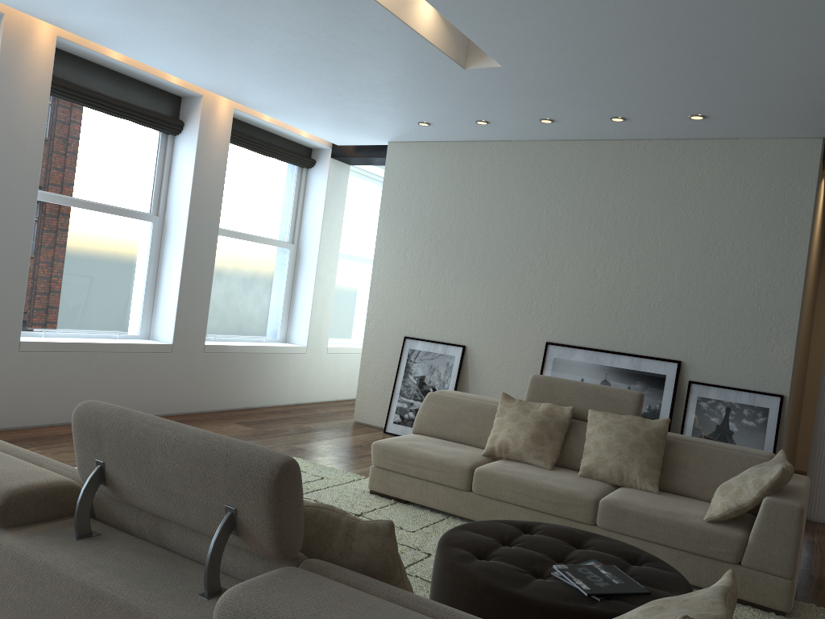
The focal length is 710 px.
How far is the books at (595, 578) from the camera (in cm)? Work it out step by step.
Opposite edges: (552, 571), (649, 592)
True size: about 38.5 cm
Apparent size = sqrt((649 - 552)^2 + (592 - 571)^2) = 99 px
Distance = focal length * true size / apparent size = 710 * 38.5 / 99 = 276.1 cm
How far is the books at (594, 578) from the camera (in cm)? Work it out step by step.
Opposite edges: (552, 566), (649, 592)
True size: about 38.2 cm
Apparent size = sqrt((649 - 552)^2 + (592 - 566)^2) = 100 px
Distance = focal length * true size / apparent size = 710 * 38.2 / 100 = 271.2 cm
